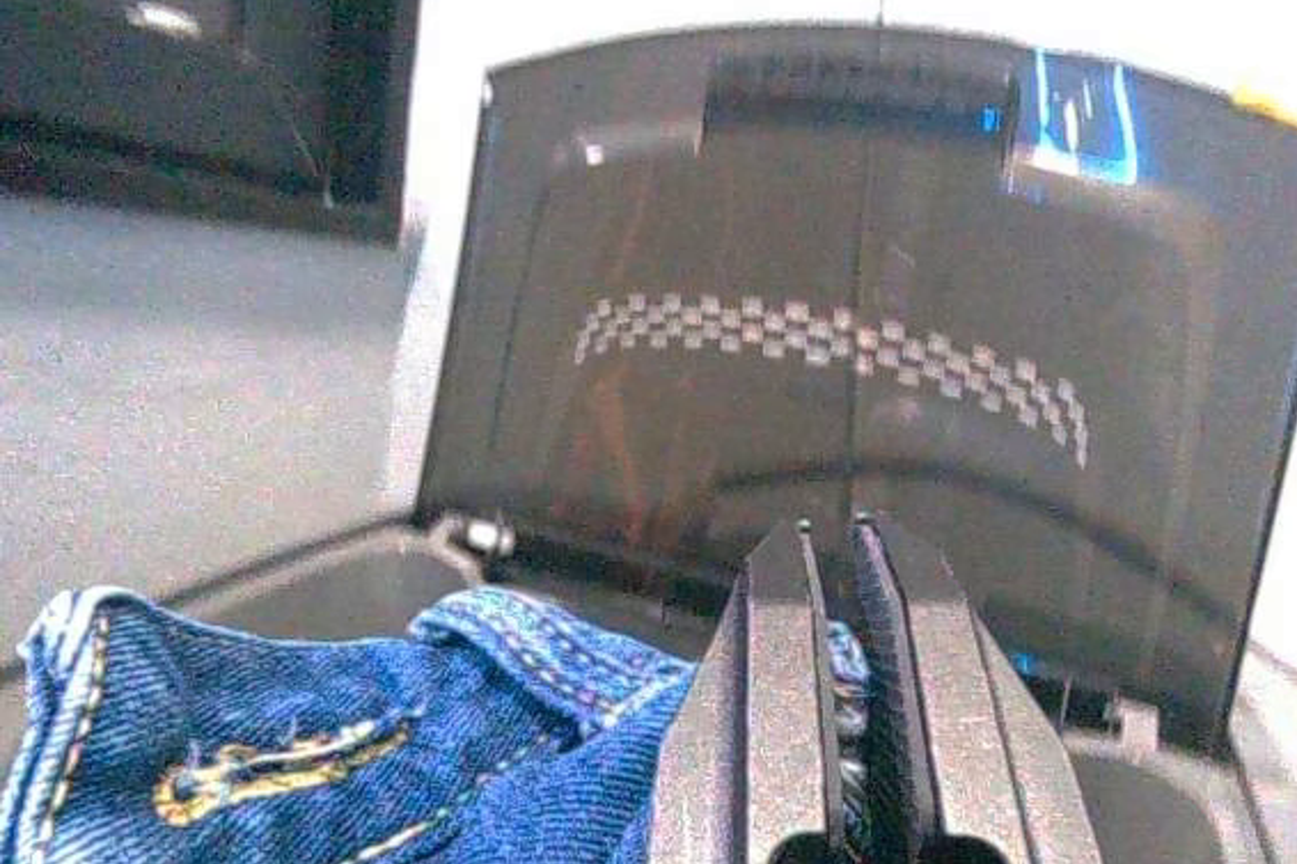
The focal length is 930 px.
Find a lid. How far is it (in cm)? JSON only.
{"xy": [986, 289], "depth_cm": 42.2}
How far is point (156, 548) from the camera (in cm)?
55.0
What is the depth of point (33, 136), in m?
0.458
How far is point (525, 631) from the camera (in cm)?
13.2
